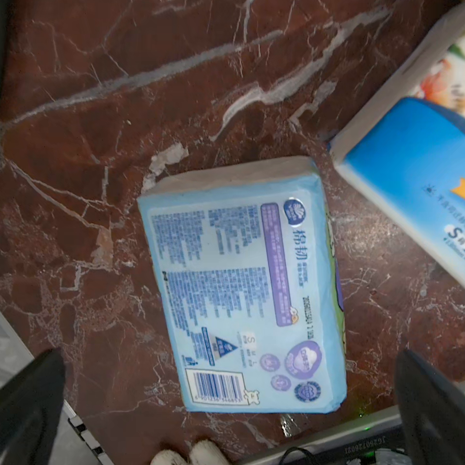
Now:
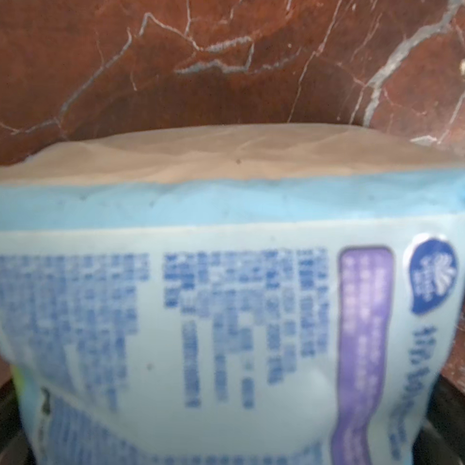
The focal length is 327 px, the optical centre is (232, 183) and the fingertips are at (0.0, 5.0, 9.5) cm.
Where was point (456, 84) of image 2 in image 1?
[287, 0]
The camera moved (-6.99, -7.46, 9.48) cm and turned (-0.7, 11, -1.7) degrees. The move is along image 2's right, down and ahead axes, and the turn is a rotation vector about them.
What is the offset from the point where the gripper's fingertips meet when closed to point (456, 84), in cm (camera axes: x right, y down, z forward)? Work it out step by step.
In image 1: (287, 0)
Lens distortion: small
With the camera's turn undone = (287, 0) rotated by (0.7, -11, 1.7) degrees = (229, -2)
Shift in x = 229 - 456 = -227 px
Pixels from centre = 229 - 232 = -3 px
Depth = (focal length · move right - pixels from centre · move ahead) / shift = (327 · (-6.99) - (-3) · 9.48) / (-227) = (-2285.73 - (-28.44)) / (-227) = -2257.29 / (-227) = 9.9 cm
Right of the camera ≈ 6.8 cm
Down from the camera ≈ -2.8 cm
Offset = (right, down, depth) - fingertips = (6.8, -2.8, 9.9) - (0.0, 5.0, 9.5) = (6.8, -7.8, 0.4) cm
Would the fingertips close on that exact spot? no
